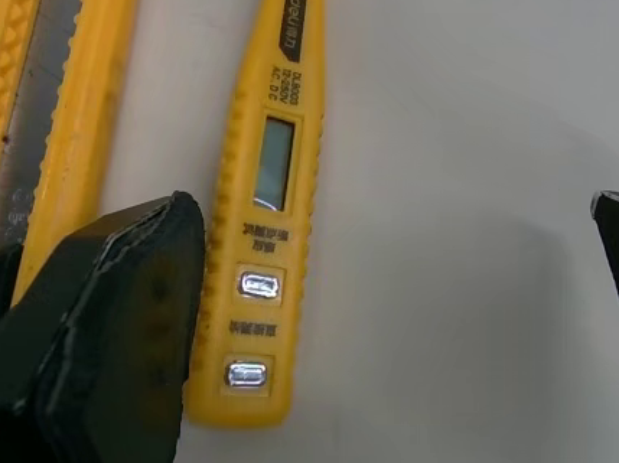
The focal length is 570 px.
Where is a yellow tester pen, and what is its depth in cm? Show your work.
Position in the image: (267, 153)
Opposite edges: (227, 129), (319, 140)
Apparent span = sqrt((319 - 227)^2 + (140 - 129)^2) = 93 px
Real span ≈ 1.7 cm
Depth = focal length * real span / apparent span = 570 * 1.7 / 93 = 10.4 cm
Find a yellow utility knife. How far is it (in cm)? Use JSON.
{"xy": [33, 59], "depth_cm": 11.6}
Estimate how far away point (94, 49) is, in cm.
10.9
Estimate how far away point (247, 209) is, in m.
0.102
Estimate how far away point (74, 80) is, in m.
0.107
